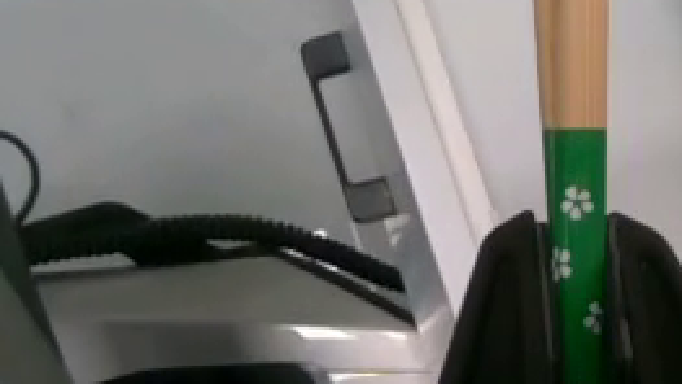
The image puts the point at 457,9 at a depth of 53.2 cm.
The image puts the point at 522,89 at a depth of 52.3 cm.
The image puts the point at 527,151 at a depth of 51.6 cm.
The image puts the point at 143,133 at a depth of 88.9 cm.
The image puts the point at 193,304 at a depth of 65.0 cm.
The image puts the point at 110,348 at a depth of 63.5 cm.
